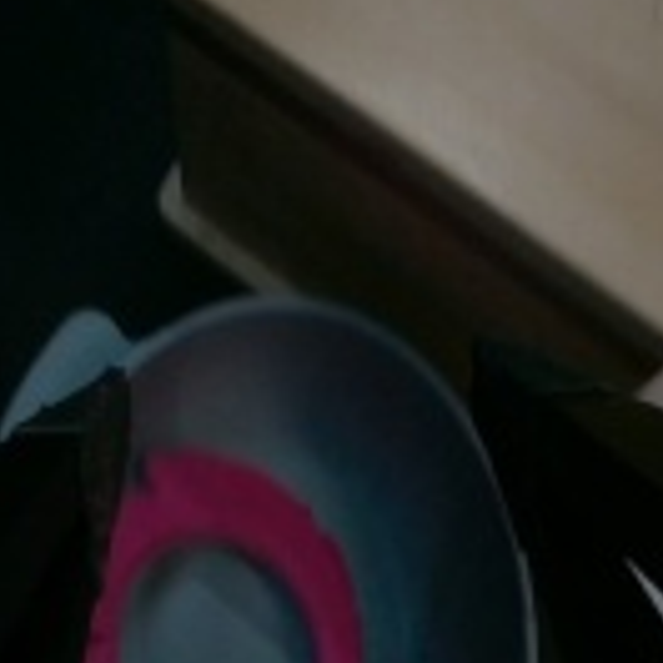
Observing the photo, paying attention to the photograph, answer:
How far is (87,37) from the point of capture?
0.316 meters

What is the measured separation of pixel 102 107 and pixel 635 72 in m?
0.204

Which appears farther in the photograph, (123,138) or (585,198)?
(123,138)

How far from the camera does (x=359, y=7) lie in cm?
18.8

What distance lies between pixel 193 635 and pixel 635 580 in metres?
0.162

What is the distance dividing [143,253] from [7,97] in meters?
0.078

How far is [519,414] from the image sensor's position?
0.127 metres

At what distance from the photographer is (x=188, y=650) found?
0.248m

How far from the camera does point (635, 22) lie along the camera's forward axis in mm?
195

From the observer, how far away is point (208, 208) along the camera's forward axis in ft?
0.922

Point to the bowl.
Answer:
(449, 464)

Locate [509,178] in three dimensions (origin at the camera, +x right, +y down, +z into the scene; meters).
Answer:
(0.040, -0.026, 0.181)

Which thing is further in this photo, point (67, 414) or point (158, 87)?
point (158, 87)

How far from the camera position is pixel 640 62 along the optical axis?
192mm

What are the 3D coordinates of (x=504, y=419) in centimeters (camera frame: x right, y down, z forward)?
(2.9, 1.1, 13.4)

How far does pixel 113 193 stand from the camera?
300 mm

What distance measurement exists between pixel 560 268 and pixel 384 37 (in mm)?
57

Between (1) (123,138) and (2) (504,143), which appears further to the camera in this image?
(1) (123,138)
